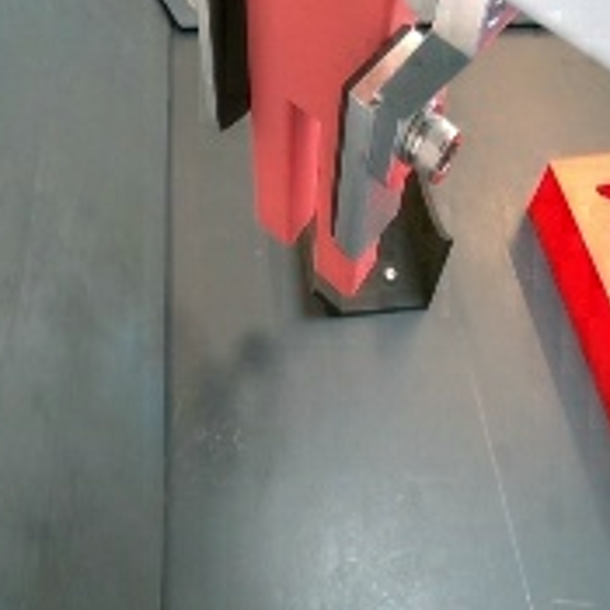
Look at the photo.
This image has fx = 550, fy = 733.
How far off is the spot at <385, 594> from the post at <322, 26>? approx 337 mm
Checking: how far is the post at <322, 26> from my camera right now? 111 mm or so.
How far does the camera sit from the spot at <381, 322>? That's 471 mm.
